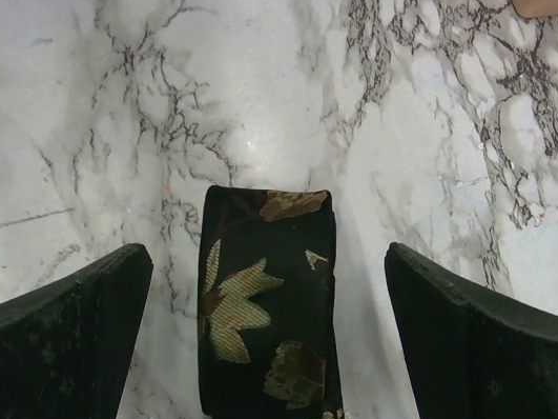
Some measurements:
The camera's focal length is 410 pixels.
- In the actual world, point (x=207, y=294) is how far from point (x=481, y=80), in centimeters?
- 17.3 centimeters
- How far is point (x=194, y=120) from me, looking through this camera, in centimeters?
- 18.7 centimeters
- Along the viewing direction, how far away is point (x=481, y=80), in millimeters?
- 205 millimeters
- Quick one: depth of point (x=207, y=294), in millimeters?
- 126 millimeters
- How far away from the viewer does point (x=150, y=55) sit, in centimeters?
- 19.2 centimeters
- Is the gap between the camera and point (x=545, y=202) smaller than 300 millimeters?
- yes
